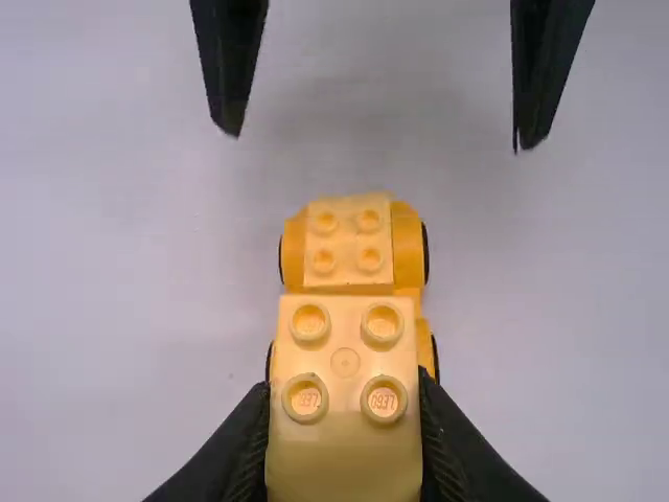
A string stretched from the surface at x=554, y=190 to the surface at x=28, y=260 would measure 270 millimeters.
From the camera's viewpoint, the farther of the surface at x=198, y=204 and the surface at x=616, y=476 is the surface at x=198, y=204.
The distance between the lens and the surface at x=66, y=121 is 263 millimeters.
